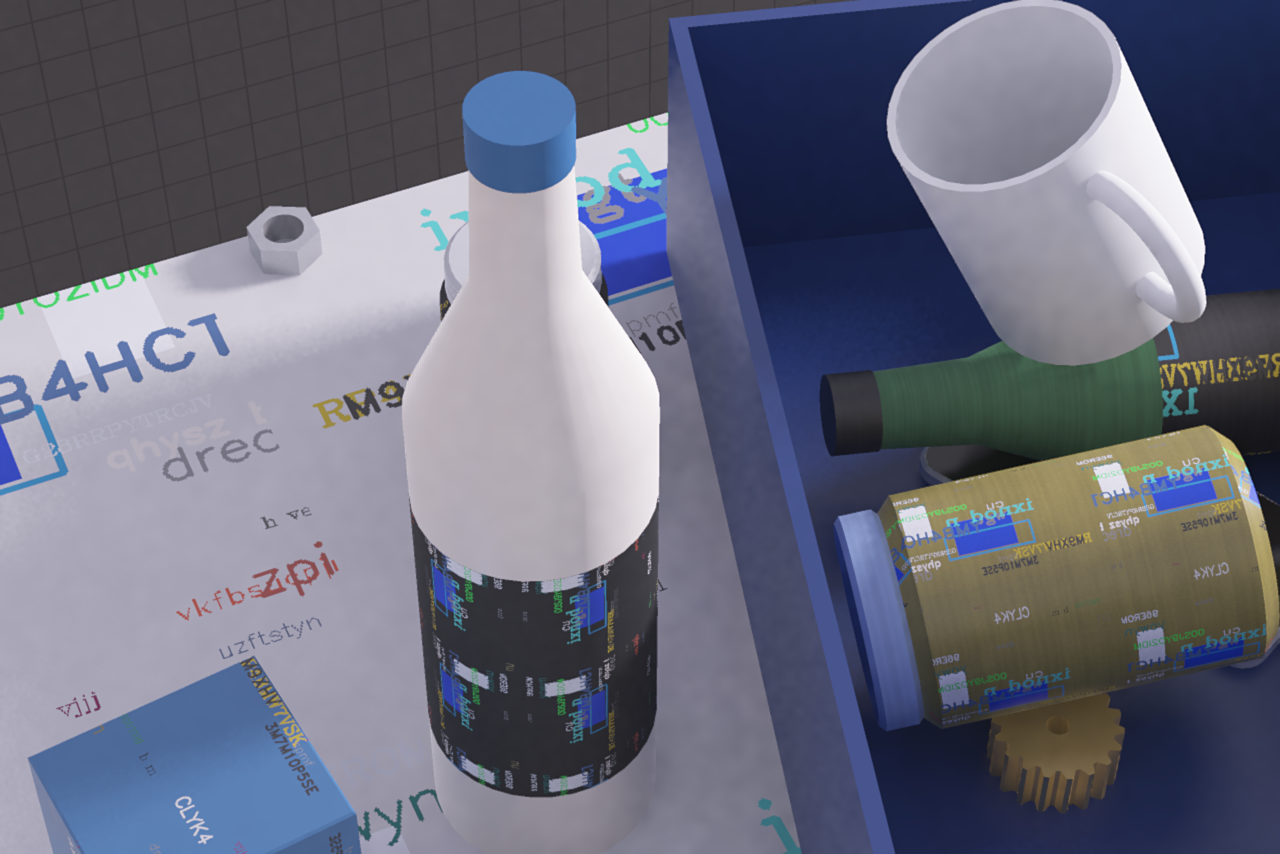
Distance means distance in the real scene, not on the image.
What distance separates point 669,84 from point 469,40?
0.318m

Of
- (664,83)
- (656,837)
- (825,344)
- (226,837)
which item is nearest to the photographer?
(226,837)

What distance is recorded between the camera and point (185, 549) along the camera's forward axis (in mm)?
1035

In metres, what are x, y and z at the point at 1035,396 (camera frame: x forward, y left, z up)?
(1.009, -0.142, 0.011)

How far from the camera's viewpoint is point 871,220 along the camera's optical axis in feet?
3.738

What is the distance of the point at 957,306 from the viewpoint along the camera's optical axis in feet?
3.665

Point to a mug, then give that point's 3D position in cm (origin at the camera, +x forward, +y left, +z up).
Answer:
(1066, 214), at (93.7, -14.2, 7.1)

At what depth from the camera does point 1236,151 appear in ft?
3.745

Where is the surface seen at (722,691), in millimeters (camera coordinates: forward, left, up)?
(992, -29, -93)

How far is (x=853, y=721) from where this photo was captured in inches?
32.84

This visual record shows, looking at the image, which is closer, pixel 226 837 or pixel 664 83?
pixel 226 837

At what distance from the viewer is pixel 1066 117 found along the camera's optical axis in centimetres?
101.2

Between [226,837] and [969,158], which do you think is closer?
[226,837]

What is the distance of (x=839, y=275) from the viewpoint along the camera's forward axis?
1.129 m

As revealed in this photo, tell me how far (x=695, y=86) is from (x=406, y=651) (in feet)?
0.756

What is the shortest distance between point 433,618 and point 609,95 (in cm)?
61.4

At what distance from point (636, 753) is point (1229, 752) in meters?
0.210

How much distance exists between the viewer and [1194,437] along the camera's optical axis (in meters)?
0.928

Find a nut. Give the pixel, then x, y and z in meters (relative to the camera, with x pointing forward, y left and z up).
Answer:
(281, 229), at (1.143, 0.145, 0.080)
